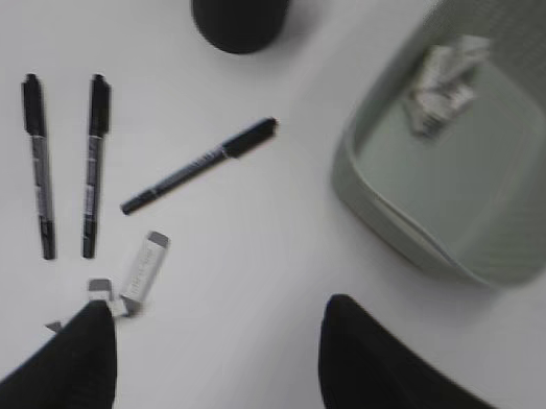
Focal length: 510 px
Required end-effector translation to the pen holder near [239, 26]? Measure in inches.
0.8 inches to the right / 2.1 inches up / 12.1 inches forward

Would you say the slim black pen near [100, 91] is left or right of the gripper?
Left

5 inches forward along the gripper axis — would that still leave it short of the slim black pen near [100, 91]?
Yes

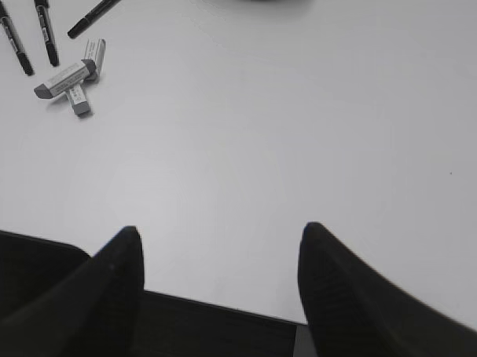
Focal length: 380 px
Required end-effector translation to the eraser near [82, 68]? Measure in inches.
5.4 inches to the left / 0.3 inches up / 12.2 inches forward

